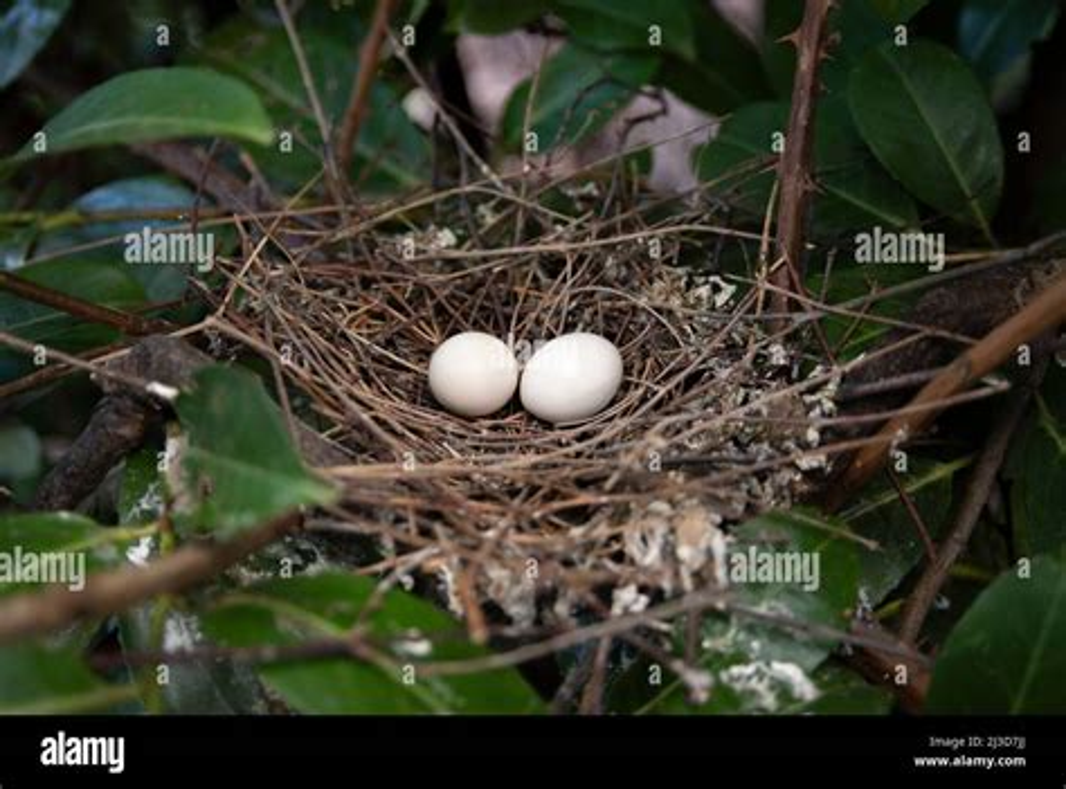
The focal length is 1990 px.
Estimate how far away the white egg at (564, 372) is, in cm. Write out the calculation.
Opposite edges: (520, 377), (622, 377)
Physical span ~ 3.3 cm
Span in pixels = 622 - 520 = 102 px
Distance from the camera = focal length * physical span / span in pixels = 1990 * 3.3 / 102 = 64.4 cm
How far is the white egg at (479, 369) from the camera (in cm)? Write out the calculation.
Opposite edges: (427, 373), (519, 373)
Physical span ~ 3.1 cm
Span in pixels = 519 - 427 = 92 px
Distance from the camera = focal length * physical span / span in pixels = 1990 * 3.1 / 92 = 67.1 cm
